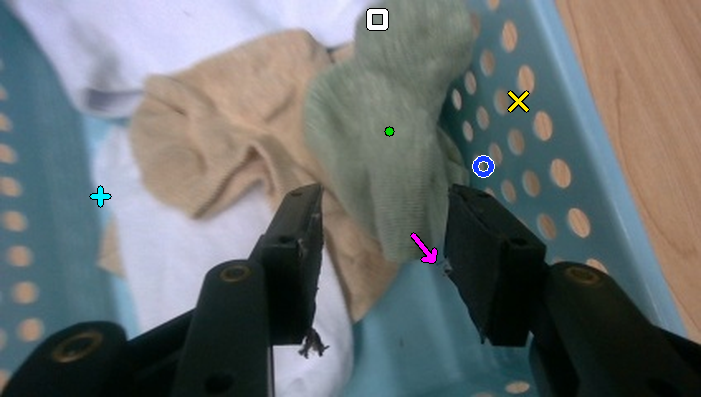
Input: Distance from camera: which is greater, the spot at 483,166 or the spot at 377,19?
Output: the spot at 483,166
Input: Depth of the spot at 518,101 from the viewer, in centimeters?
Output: 11.6 cm
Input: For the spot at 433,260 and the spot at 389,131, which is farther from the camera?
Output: the spot at 433,260
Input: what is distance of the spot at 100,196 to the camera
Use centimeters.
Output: 17.0 cm
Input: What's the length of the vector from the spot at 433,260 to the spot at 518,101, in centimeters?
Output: 8.1 cm
